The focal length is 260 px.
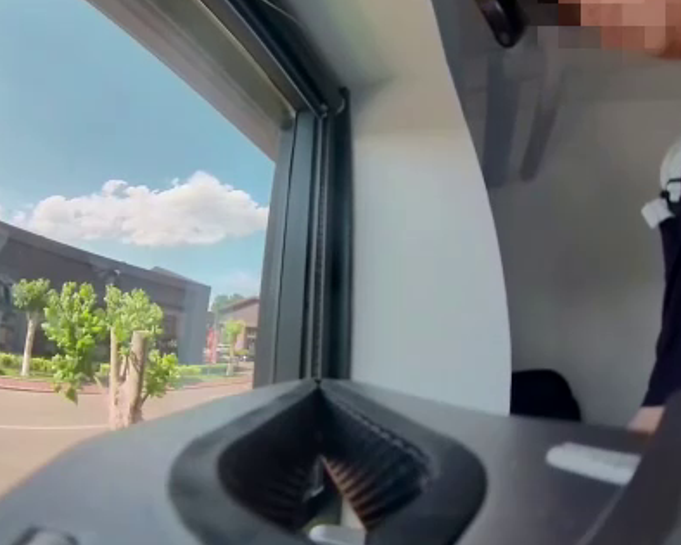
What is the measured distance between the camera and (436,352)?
39.1 centimetres

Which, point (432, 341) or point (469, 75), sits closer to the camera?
point (432, 341)

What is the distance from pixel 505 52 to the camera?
0.59m

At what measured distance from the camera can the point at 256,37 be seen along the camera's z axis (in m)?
0.31

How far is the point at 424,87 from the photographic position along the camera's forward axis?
1.648ft

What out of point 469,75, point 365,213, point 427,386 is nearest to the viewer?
point 427,386

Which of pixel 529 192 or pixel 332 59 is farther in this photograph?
pixel 529 192

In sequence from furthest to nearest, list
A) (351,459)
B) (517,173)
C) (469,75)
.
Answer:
(517,173) → (469,75) → (351,459)

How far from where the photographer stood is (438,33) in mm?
408

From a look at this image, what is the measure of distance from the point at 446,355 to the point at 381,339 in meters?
0.10

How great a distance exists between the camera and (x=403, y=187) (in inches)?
18.52

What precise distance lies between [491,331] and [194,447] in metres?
0.41

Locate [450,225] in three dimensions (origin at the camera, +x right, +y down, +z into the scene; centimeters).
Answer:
(18.4, -7.6, 42.5)

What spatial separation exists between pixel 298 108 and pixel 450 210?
389 millimetres

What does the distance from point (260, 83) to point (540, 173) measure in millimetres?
1433

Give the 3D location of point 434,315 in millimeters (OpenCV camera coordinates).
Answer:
(147, 68, 405)

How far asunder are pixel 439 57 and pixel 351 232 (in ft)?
1.47

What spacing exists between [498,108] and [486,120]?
0.07 meters

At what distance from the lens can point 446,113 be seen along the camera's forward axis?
0.47m

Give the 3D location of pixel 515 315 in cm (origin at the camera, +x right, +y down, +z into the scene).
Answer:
(87.7, 22.2, 121.1)

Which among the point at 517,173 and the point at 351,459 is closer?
the point at 351,459

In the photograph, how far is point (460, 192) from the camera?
1.410 ft

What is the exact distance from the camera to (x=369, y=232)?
475 millimetres
